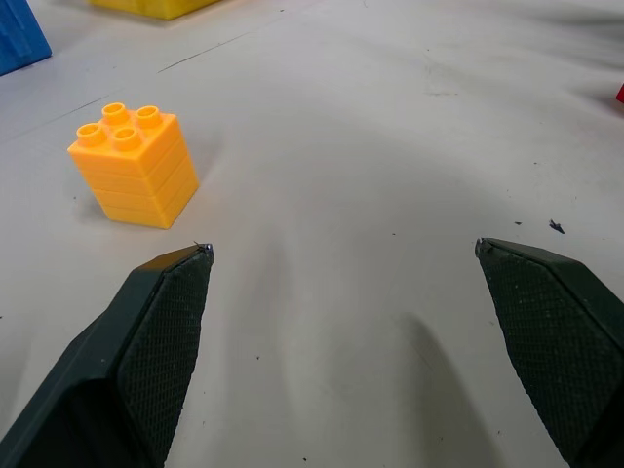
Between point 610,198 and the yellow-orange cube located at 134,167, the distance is 19.2 cm.
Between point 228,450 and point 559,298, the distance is 8.5 cm.
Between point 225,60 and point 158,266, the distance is 23.8 cm.
